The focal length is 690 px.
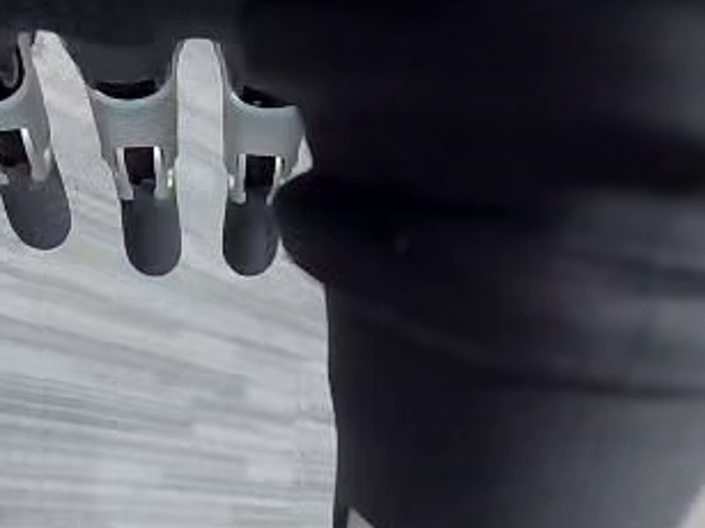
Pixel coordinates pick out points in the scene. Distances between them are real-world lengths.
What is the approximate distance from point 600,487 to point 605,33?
39 mm

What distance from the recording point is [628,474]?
0.065m

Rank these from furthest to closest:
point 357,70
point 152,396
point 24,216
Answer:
point 152,396 → point 24,216 → point 357,70

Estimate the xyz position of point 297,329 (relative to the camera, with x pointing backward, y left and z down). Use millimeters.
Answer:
(-1020, 85, 98)

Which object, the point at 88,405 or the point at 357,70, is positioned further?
the point at 88,405

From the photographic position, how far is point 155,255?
0.606ft

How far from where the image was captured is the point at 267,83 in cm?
7.0

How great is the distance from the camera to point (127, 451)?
0.740 meters

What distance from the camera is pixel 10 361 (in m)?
0.650

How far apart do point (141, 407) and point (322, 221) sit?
758mm

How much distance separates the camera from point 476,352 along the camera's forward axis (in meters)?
0.062

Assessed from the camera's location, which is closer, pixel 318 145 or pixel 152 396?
pixel 318 145

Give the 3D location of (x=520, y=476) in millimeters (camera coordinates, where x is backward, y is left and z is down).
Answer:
(-65, -15, 20)

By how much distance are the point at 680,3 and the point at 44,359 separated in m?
0.726

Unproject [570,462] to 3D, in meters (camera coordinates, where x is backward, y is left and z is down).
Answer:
(-0.064, -0.020, 0.018)

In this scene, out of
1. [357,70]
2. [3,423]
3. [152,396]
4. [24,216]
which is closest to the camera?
[357,70]

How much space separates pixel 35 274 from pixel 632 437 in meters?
0.723

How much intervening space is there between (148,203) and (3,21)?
87mm

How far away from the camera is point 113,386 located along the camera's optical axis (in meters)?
0.743

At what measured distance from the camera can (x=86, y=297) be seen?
2.418 feet

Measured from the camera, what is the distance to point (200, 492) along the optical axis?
81.2 cm

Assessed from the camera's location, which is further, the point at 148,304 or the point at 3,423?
the point at 148,304
